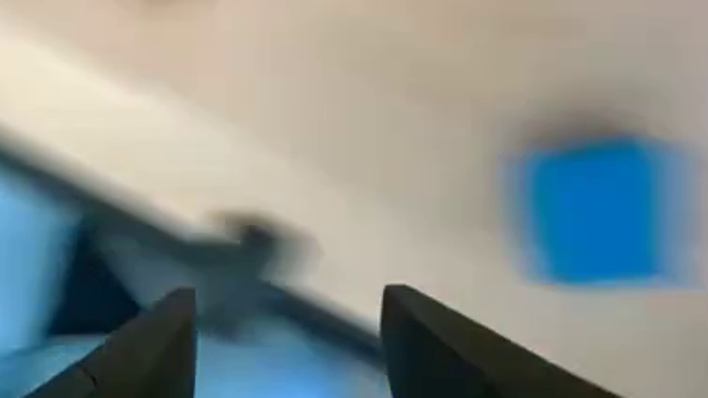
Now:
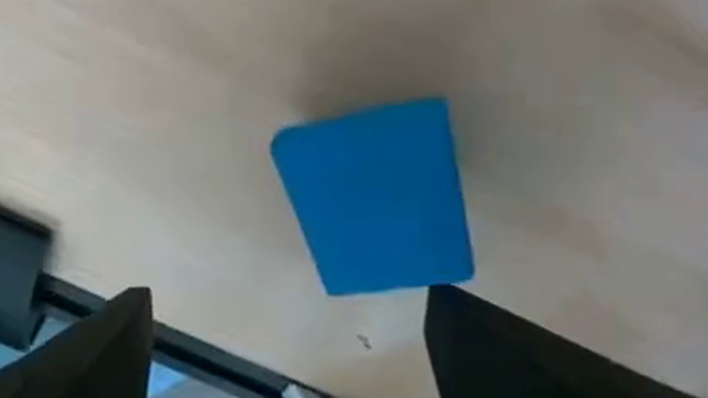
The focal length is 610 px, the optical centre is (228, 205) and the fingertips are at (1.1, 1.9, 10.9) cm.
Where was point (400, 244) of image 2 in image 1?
[619, 242]
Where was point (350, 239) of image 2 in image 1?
[578, 236]
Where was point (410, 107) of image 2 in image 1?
[630, 145]
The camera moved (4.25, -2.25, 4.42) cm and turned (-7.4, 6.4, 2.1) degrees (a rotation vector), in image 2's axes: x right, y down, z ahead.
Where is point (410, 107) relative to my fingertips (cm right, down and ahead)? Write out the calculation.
In image 1: (630, 145)
Lens distortion: small
Corrected for the turn = (630, 145) rotated by (7.4, -6.4, -2.1) degrees = (542, 57)
Shift in x = 542 - 410 = 132 px
Pixels from centre = 542 - 228 = 314 px
Depth = (focal length * move right - pixels from centre * move ahead) / shift = (610 * 4.25 - 314 * 4.42) / 132 = (2592.5 - 1387.88) / 132 = 1204.62 / 132 = 9.1 cm
Right of the camera = (x - centre x) * depth / focal length = (410 - 228) * 9.1 / 610 = 2.7 cm
Down from the camera = (y - centre y) * depth / focal length = (107 - 205) * 9.1 / 610 = -1.5 cm
Offset = (right, down, depth) - fingertips = (2.7, -1.5, 9.1) - (1.1, 1.9, 10.9) = (1.6, -3.4, -1.8) cm
Between the fingers? no
